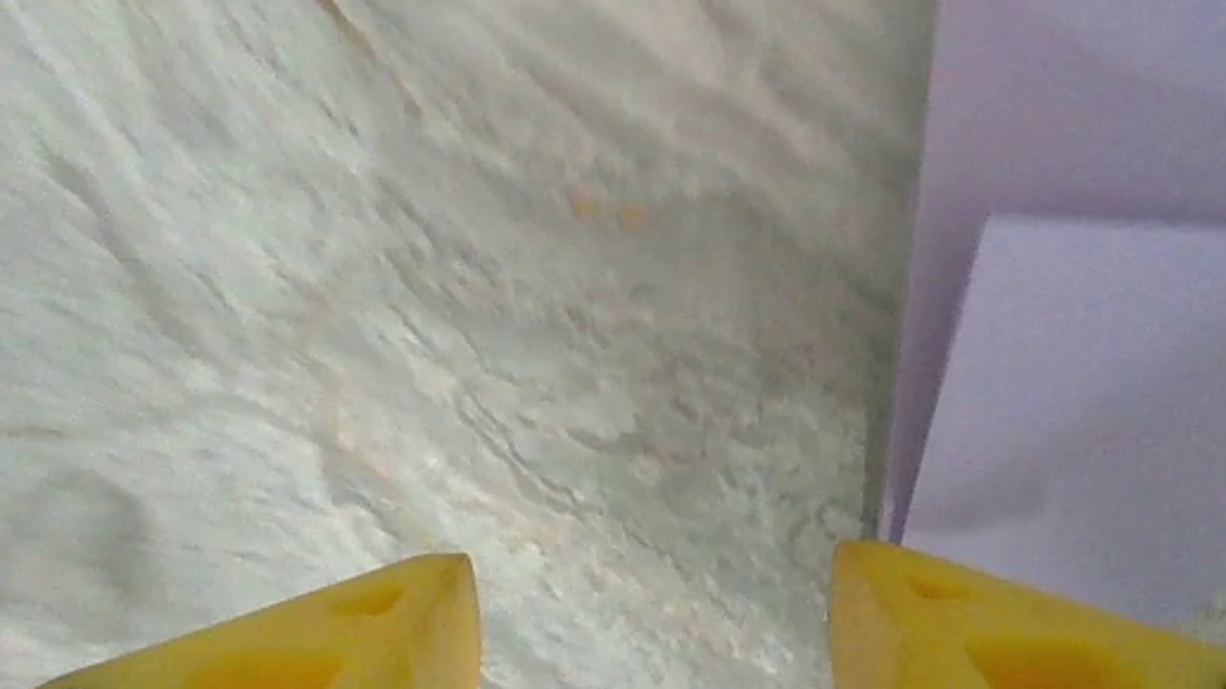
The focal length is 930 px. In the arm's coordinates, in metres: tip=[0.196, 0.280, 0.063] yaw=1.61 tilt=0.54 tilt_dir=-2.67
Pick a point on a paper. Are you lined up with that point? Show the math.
Paper: pixel (1177, 146)
Where the gripper would land: (728, 491)
Gap right in the image ≈ 0.064 m
Gap up in the image ≈ 0.049 m
Image right, in the arm's axes = (cos(yaw), sin(yaw)) = (cos(1.61), sin(1.61)) = (-0.039, 0.999)
Image up, in the arm's axes = (-sin(yaw), cos(yaw)) = (-0.999, -0.039)
Move = gap right · image right + gap up · image up = 0.064 · (-0.039, 0.999) + 0.049 · (-0.999, -0.039) = (-0.051, 0.062) m
New position = tip + move = (0.196, 0.280) + (-0.051, 0.062) = (0.145, 0.342) m
Length of the move = √((-0.051)² + 0.062²) = 0.080 m
Lined up (within 0.02 m)? 0.080 ≥ 0.02, so no
